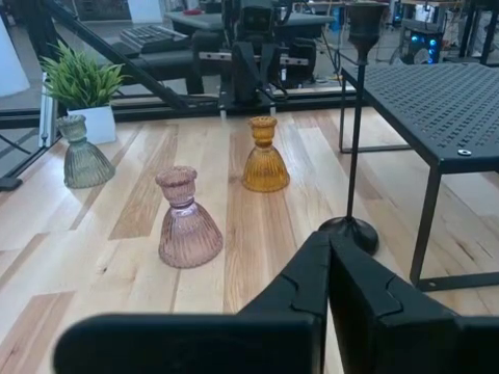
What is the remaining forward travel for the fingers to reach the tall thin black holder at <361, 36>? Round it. 19cm.
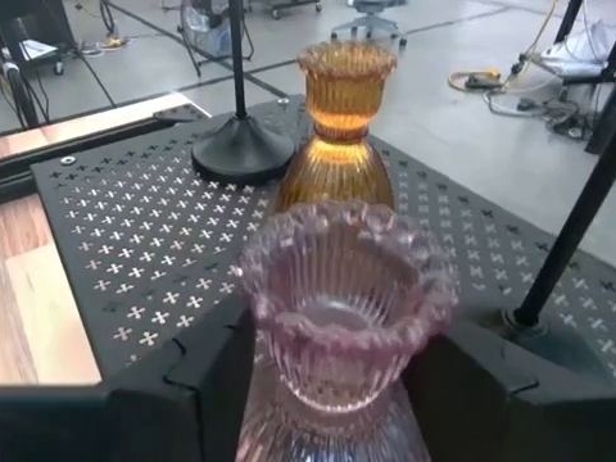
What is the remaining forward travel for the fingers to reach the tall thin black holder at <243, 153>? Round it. 16cm.
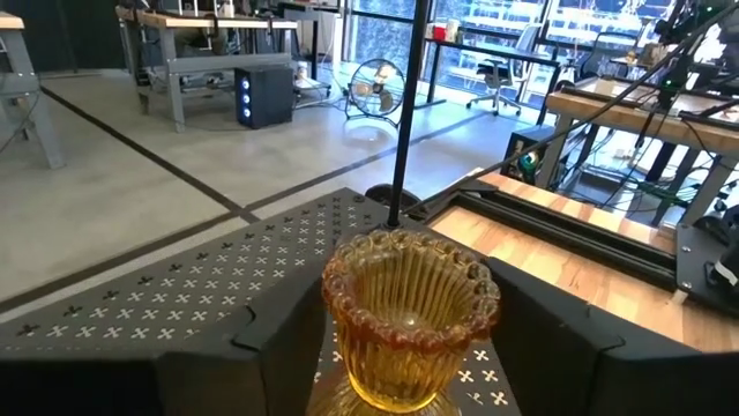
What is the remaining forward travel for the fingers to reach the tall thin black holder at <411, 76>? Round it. 11cm.
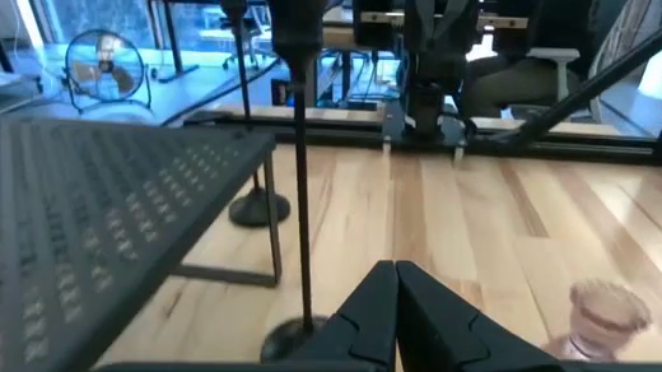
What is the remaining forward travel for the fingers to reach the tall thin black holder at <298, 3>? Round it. 12cm.
